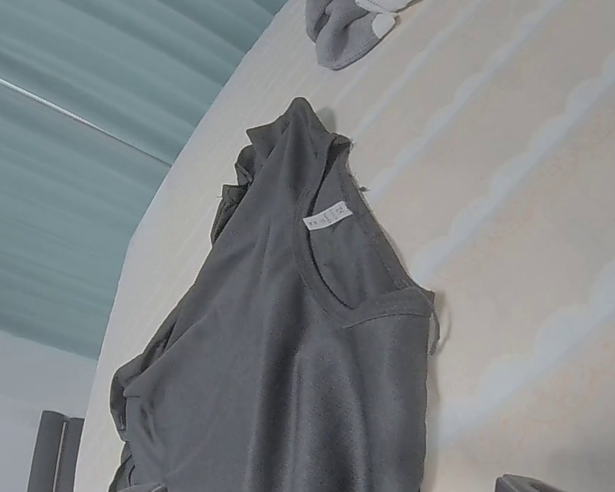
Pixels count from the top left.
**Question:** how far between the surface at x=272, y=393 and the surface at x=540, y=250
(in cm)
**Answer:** Approx. 16.4cm.

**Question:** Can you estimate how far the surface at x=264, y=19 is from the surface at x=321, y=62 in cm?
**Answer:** Approx. 120.8cm.

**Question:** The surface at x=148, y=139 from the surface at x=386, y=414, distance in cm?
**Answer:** Approx. 169.3cm.

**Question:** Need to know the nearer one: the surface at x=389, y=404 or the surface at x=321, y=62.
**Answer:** The surface at x=389, y=404.

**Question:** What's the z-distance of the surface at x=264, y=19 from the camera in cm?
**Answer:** Approx. 135.9cm.

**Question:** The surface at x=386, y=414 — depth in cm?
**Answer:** Approx. 14.6cm.

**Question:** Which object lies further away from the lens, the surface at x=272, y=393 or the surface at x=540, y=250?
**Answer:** The surface at x=272, y=393.

